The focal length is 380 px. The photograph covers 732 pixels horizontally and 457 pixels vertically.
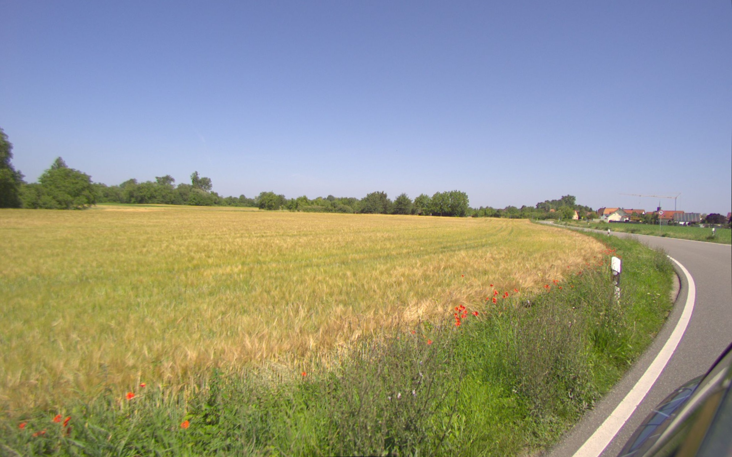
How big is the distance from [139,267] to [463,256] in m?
10.7

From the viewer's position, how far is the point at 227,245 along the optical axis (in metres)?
15.8

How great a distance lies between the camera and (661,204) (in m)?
41.7

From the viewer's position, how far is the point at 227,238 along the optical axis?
19.0 meters

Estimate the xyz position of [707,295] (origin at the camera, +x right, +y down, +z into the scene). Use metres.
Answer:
(7.20, 1.43, 7.86)

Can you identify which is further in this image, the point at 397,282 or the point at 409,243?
the point at 409,243

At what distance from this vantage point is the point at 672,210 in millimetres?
41132

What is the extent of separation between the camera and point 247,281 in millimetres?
9165

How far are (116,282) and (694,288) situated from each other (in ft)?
44.1

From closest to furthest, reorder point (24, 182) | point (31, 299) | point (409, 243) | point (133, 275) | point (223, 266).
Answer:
1. point (31, 299)
2. point (133, 275)
3. point (223, 266)
4. point (409, 243)
5. point (24, 182)

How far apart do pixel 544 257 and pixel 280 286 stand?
10.8 metres

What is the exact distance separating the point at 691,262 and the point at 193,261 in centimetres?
1825

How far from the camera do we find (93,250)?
14.2m

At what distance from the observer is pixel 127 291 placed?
7974mm

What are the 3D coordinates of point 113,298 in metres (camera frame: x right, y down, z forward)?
(-4.80, 1.39, 7.32)

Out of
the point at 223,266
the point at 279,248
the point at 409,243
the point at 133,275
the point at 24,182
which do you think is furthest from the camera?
the point at 24,182

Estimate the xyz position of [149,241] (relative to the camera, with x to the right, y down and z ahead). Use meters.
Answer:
(-9.93, 0.77, 17.75)

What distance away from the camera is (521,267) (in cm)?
1123

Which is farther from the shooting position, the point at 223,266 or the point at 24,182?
the point at 24,182

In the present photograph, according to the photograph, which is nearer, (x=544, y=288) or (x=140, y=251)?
(x=544, y=288)

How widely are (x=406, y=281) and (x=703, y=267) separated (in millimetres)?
11101

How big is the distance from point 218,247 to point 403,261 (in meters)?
7.32

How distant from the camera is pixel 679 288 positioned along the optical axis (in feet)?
29.9
